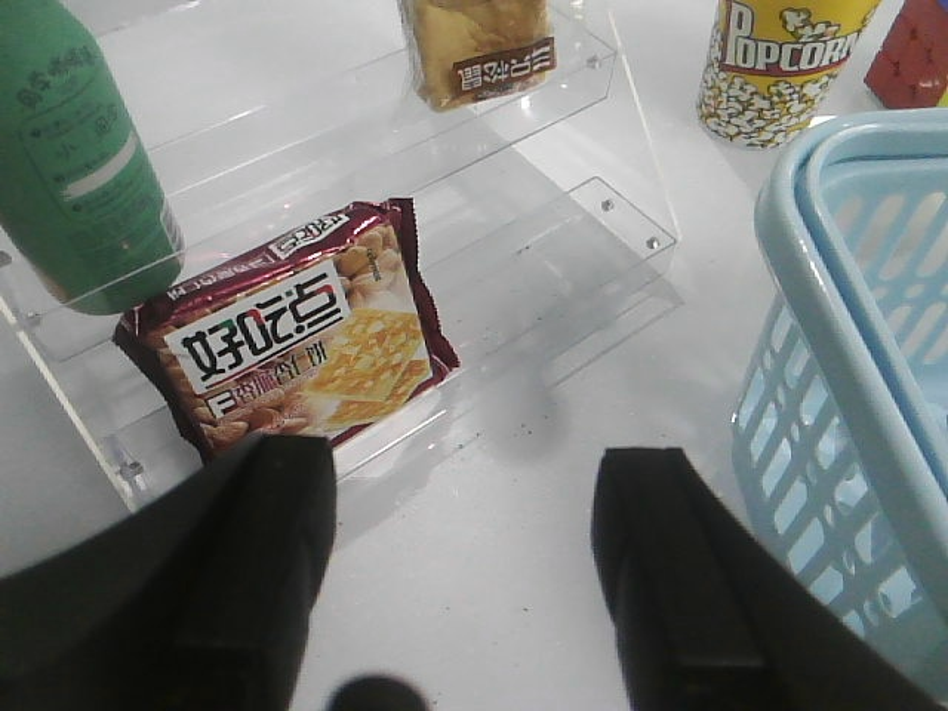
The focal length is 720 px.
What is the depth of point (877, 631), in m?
0.277
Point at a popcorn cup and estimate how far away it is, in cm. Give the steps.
Location: (778, 67)
Edges: (709, 51), (835, 78)
Size in pixels = √((835 − 709)² + (78 − 51)²) = 129 px
Physical size ≈ 9.0 cm
Distance from the camera = focal length × physical size ÷ size in pixels = 720 × 9.0 ÷ 129 = 50.2 cm
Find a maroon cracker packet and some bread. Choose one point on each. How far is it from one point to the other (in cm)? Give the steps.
Maroon cracker packet: at (289, 348), depth ≈ 34.2 cm
Bread: at (474, 51), depth ≈ 39.5 cm
Gap across the image ≈ 18.2 cm
Depth gap = 39.5 − 34.2 = 5.3 cm
Total distance = √(gap across the image² + depth gap²) = √(18.2² + 5.3²) = 19.0 cm
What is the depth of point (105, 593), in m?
0.072
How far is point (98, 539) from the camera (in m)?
0.082
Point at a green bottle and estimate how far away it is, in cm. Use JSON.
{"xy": [74, 148], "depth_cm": 27.4}
